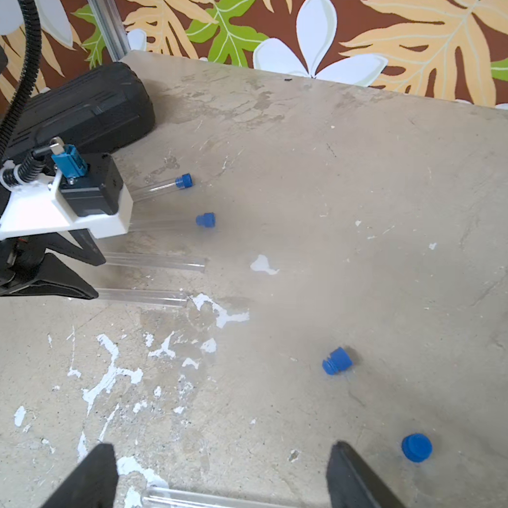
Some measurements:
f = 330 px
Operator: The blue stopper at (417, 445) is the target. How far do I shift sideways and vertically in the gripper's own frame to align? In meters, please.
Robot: right 0.133 meters, down 0.107 meters
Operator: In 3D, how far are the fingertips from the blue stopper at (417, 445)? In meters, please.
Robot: 0.192 meters
